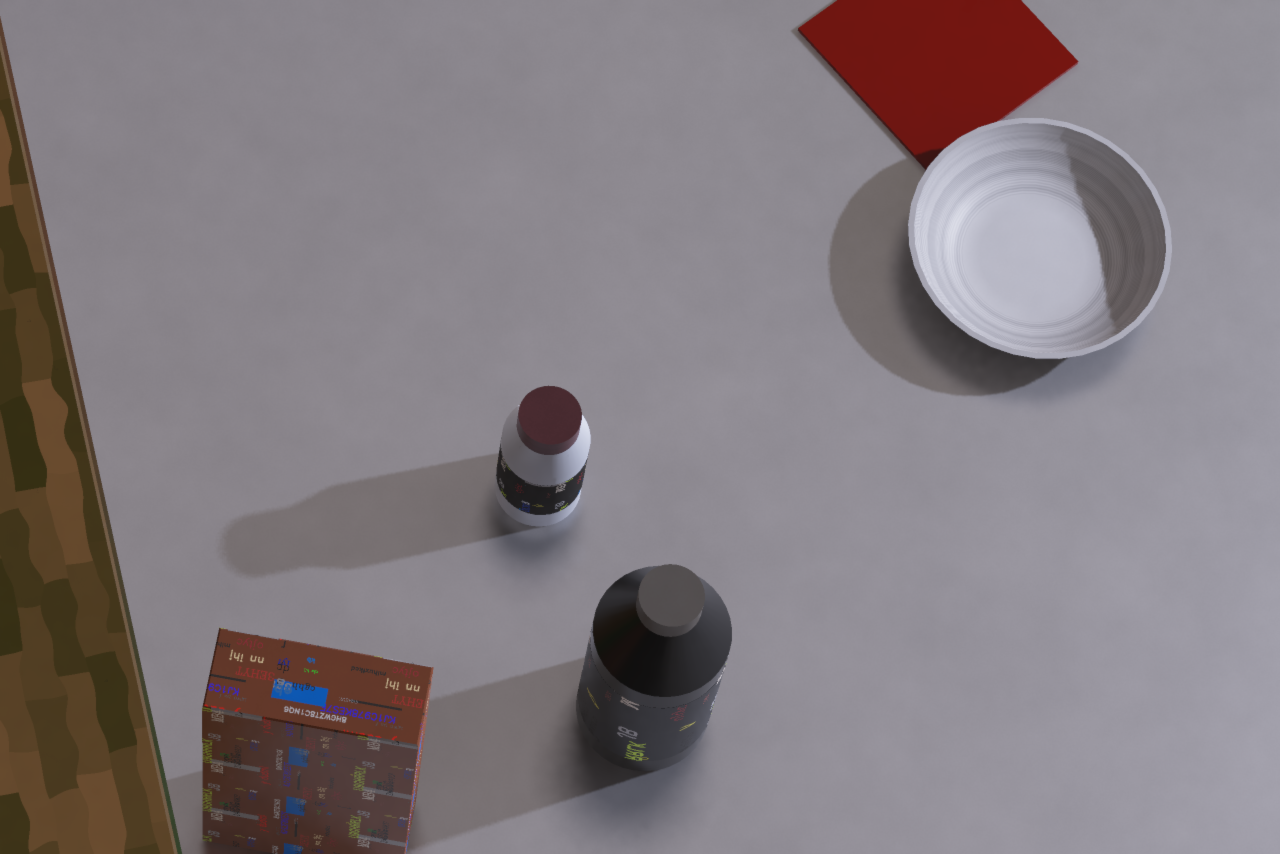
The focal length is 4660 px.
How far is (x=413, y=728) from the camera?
201.2cm

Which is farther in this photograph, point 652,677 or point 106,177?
point 106,177

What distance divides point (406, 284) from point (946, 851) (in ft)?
1.271

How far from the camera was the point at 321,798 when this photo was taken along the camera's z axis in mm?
2094

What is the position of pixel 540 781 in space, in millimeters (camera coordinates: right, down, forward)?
(-47, 168, 2205)

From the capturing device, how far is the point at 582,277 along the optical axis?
2.310 meters

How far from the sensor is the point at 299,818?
2.125 metres

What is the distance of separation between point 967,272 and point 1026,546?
14.7 centimetres

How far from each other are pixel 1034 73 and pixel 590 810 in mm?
459

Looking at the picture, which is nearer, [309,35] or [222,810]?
[222,810]

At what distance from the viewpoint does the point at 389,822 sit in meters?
2.110

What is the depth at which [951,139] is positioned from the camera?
2354 mm

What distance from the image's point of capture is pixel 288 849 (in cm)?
217.0

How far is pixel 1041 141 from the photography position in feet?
7.676

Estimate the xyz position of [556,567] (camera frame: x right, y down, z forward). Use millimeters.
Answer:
(-40, 68, 2248)

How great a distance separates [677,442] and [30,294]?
2.835 feet
